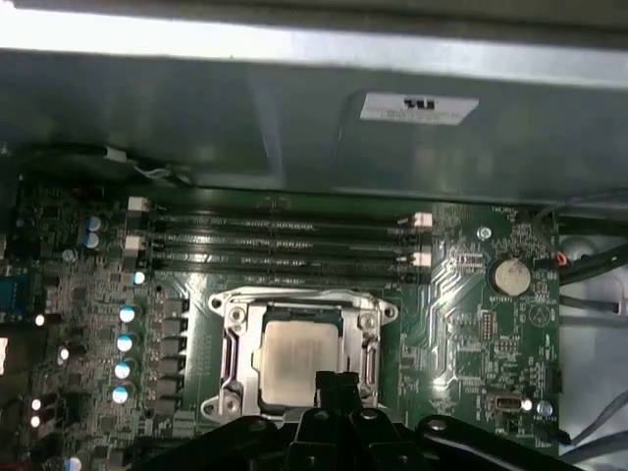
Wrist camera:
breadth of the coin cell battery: 23 millimetres.
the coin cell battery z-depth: 210 millimetres.
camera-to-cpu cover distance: 206 millimetres.
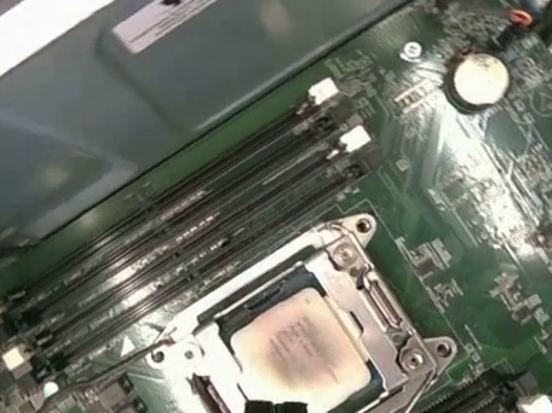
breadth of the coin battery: 24 millimetres.
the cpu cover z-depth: 209 millimetres.
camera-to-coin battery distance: 210 millimetres.
